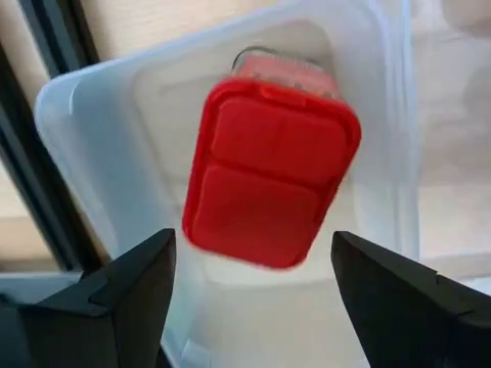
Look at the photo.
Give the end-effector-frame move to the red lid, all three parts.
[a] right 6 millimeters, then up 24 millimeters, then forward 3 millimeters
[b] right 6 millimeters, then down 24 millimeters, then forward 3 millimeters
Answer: a
